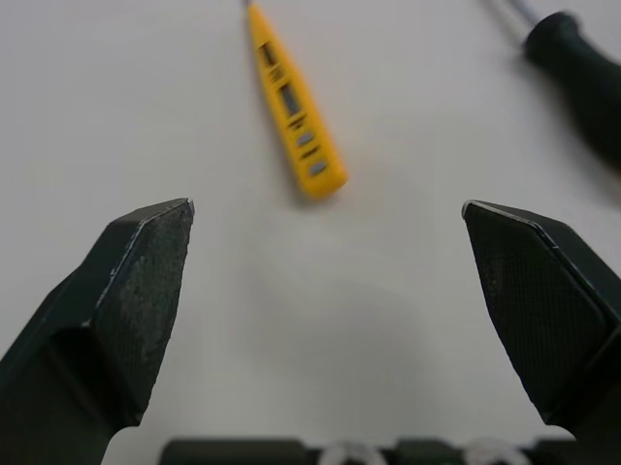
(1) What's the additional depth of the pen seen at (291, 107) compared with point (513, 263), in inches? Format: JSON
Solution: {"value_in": 3.0}
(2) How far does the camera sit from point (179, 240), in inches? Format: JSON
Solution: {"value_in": 3.5}
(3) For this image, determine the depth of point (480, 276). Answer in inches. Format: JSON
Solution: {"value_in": 3.5}
